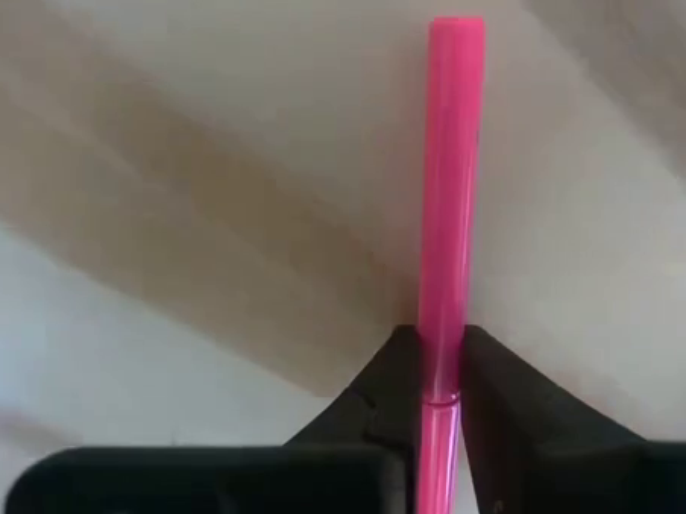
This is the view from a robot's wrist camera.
Depth of the spot at pixel (x=58, y=270) from the viewer in centimetres? Digits only.
=> 9.8
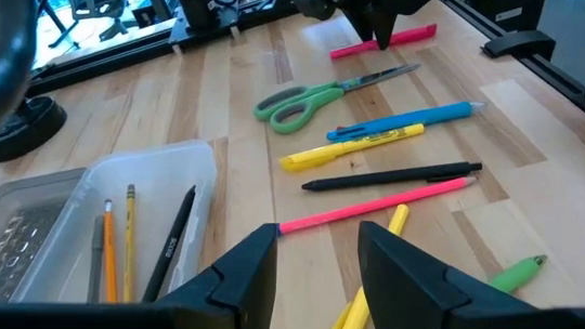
Depth of the spot at pixel (x=507, y=176) from the viewer in centimetres? Digits only.
=> 27.0
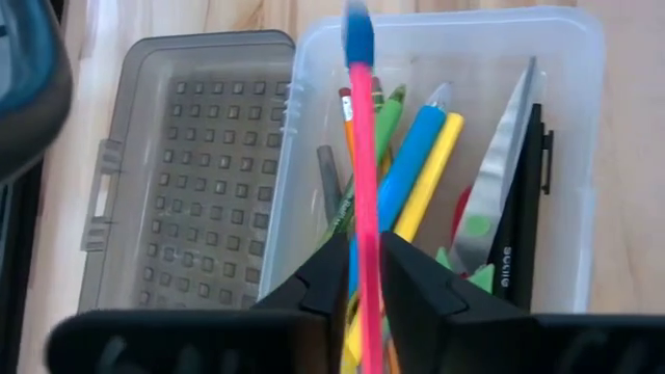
Depth of the spot at pixel (x=516, y=257) from the viewer in centimetres? Digits only.
=> 14.7
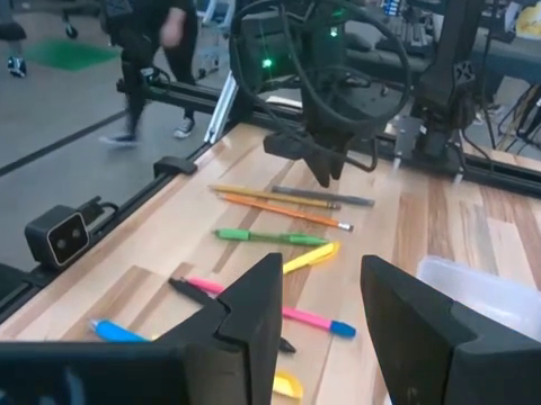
Depth of the spot at pixel (x=86, y=66) from the viewer in centimetres? Digits only.
=> 340.1
